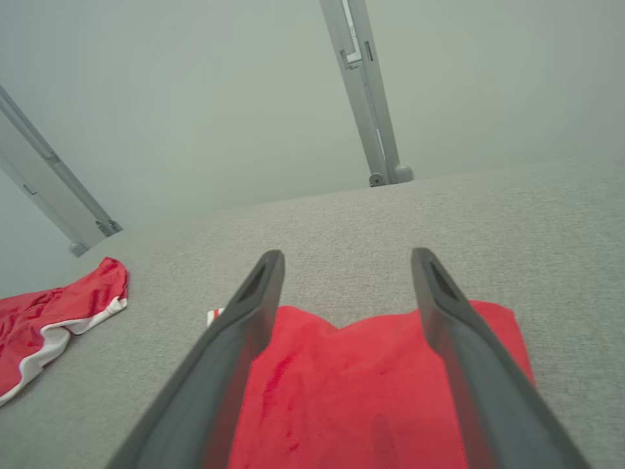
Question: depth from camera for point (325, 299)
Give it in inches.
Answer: 11.4in.

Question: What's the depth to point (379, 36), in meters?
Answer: 0.545m.

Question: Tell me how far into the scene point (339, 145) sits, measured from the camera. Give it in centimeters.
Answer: 69.7cm.

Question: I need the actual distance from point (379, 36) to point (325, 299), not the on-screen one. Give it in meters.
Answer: 0.489m.

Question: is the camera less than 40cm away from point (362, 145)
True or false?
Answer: False.

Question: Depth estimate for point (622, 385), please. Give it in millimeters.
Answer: 161mm.

